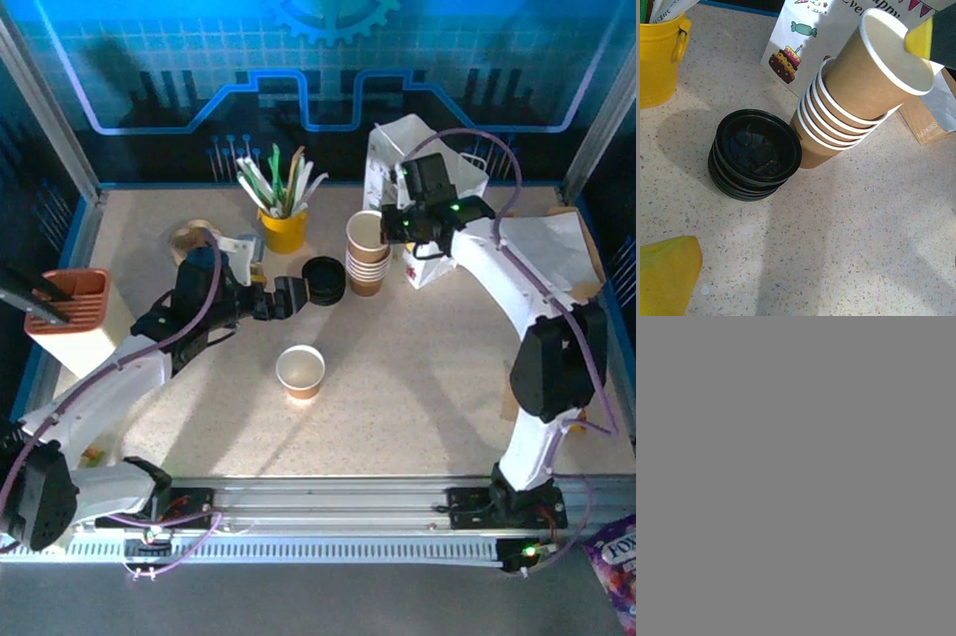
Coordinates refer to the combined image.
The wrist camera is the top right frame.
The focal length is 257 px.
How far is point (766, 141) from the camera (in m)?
0.295
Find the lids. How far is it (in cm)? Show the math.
Pixel: (754, 153)
Opposite edges: (741, 200), (769, 113)
Size in pixels = sqrt((769 - 741)^2 + (200 - 113)^2) = 91 px
True size ≈ 10.1 cm
Depth = focal length * true size / size in pixels = 257 * 10.1 / 91 = 28.5 cm
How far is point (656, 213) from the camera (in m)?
0.253
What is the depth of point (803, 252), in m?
0.309
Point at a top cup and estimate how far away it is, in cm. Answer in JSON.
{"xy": [873, 72], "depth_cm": 20.5}
